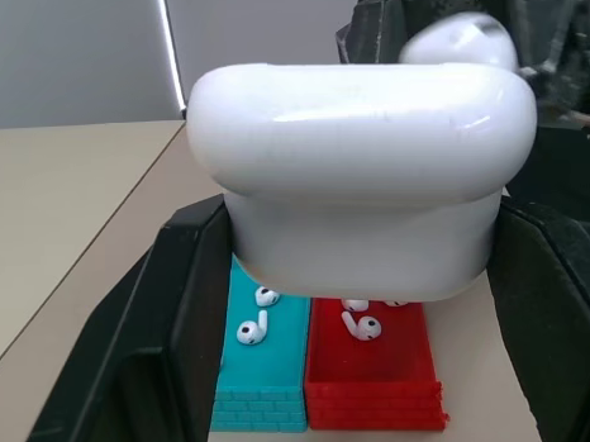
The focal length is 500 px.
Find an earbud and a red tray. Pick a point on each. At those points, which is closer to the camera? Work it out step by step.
Earbud: pixel (365, 329), depth: about 31.0 cm
Red tray: pixel (374, 385), depth: about 25.0 cm
Compare the depths: 25.0 < 31.0
Answer: red tray
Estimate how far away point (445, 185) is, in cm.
7.3
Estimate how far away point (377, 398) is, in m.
0.251
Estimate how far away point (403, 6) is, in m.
0.149
